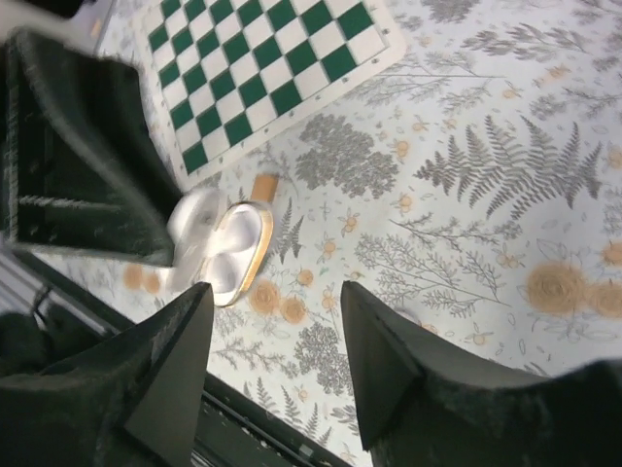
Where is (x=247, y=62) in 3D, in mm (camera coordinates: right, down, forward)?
(-85, -225, 552)

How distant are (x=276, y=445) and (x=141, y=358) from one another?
43.3 centimetres

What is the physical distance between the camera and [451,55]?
447mm

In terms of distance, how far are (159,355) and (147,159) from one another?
150 mm

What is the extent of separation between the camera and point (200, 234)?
0.615ft

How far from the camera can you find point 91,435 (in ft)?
0.178

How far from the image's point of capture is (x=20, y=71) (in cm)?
17.7

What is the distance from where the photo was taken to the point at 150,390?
0.077m

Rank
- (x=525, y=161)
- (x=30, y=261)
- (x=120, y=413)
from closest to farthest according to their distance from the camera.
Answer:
(x=120, y=413), (x=525, y=161), (x=30, y=261)

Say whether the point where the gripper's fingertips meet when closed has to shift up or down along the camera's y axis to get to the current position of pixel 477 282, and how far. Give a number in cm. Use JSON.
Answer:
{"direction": "down", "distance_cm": 2.6}

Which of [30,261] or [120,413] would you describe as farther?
[30,261]

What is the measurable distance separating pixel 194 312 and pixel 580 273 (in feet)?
1.208

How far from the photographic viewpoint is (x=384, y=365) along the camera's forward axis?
0.300ft

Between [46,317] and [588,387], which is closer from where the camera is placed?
[588,387]

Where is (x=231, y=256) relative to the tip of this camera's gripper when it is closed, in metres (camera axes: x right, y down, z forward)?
(-0.024, -0.010, 0.043)

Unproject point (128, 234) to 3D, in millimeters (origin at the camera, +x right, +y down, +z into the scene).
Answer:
(-82, 1, 182)

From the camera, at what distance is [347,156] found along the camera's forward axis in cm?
47.6

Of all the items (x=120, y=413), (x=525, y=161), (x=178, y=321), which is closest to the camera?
(x=120, y=413)

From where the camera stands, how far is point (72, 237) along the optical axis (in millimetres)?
190

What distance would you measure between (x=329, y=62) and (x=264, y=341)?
0.335 m

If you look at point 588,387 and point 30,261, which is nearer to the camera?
point 588,387

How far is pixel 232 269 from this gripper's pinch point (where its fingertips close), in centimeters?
4.9

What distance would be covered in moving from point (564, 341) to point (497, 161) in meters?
0.170

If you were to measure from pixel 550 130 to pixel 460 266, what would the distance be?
0.483 feet

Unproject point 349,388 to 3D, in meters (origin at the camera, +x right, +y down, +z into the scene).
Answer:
(0.039, 0.160, 0.435)

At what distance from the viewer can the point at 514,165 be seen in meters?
0.407

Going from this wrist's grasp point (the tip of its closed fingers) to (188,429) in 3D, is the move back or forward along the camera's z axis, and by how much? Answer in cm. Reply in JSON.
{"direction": "back", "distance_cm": 3.8}
